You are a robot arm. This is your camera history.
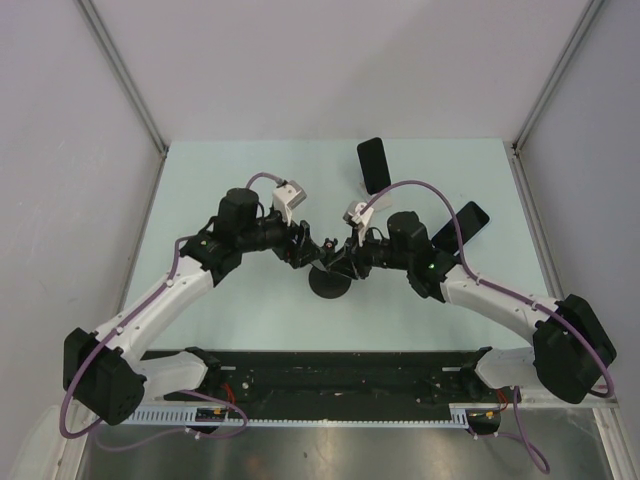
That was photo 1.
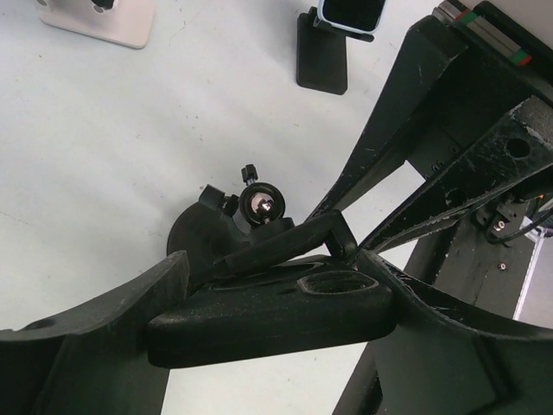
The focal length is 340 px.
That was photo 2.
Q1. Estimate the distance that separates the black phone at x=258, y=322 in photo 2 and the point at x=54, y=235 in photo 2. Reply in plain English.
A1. My estimate is 32.2 cm.

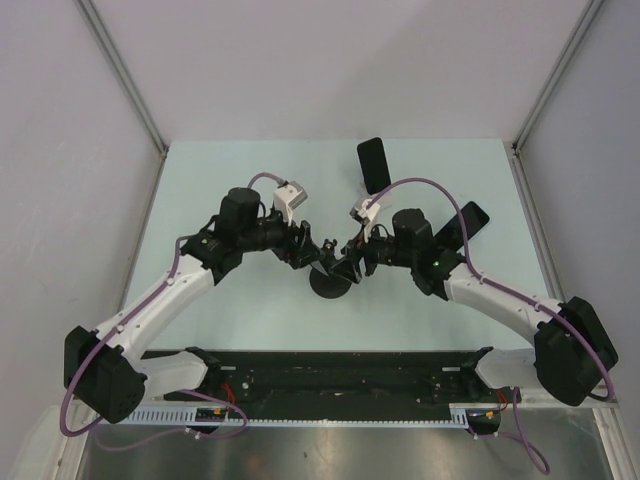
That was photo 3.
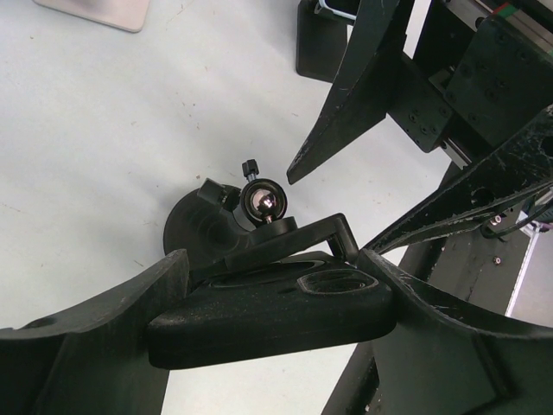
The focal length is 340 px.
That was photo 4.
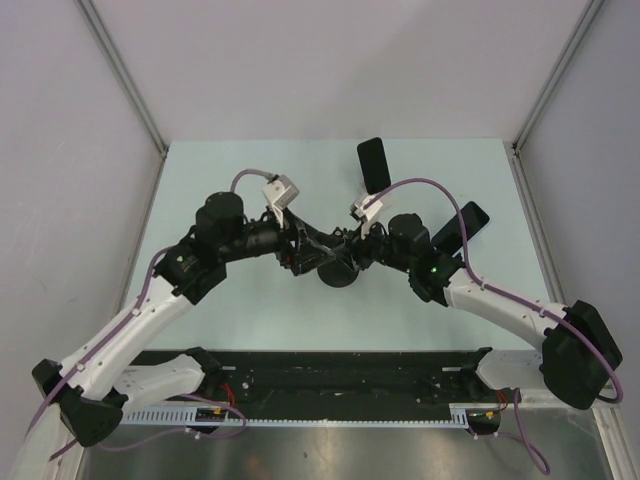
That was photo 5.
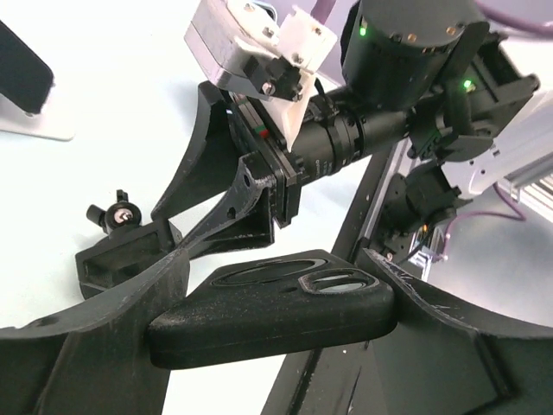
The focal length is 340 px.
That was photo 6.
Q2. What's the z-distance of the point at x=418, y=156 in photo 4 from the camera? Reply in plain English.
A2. Looks like 45.9 cm.

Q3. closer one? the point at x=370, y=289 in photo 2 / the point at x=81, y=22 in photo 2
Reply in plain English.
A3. It looks like the point at x=370, y=289 in photo 2 is nearer.

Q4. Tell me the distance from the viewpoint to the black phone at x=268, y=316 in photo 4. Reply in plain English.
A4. The black phone at x=268, y=316 in photo 4 sits about 9.0 cm away.

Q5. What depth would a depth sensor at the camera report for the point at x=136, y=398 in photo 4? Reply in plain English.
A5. Approximately 9.0 cm.

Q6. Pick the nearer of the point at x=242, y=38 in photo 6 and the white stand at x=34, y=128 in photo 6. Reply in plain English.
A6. The point at x=242, y=38 in photo 6, I think.

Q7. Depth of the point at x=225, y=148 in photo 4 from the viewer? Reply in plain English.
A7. The depth is 37.8 cm.

